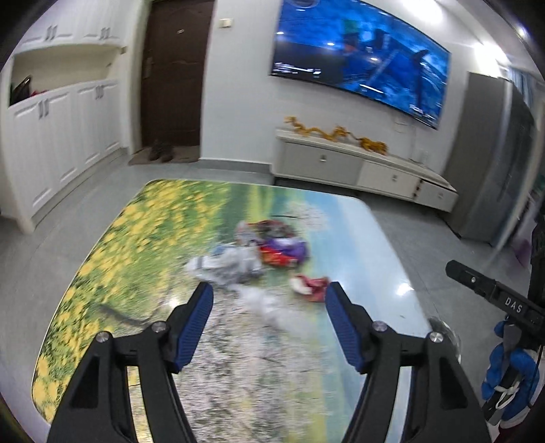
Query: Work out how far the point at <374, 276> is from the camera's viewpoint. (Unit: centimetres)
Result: About 31.8 centimetres.
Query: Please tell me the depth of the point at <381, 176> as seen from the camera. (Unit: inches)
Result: About 55.2 inches.
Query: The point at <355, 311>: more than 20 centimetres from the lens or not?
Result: No.
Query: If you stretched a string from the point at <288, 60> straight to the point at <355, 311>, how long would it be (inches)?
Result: About 61.2 inches.
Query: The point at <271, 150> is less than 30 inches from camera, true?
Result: No.
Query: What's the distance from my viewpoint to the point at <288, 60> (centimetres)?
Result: About 107.9 centimetres.
